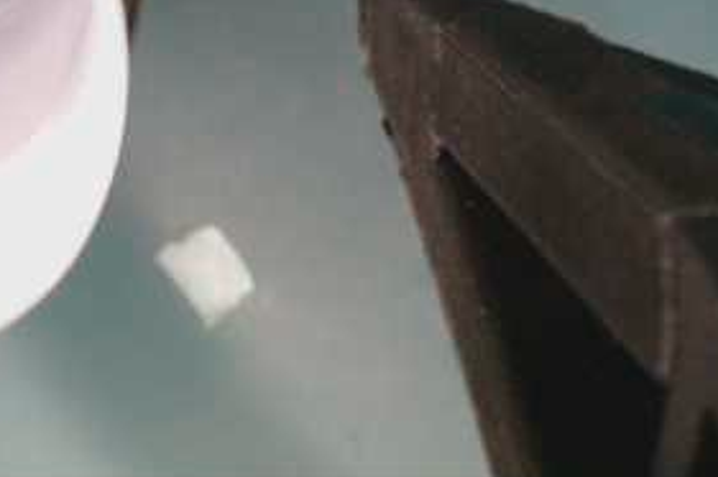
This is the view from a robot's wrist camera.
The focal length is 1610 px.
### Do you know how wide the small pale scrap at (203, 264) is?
Around 1.2 centimetres across.

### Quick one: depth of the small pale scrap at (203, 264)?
The depth is 27.6 centimetres.

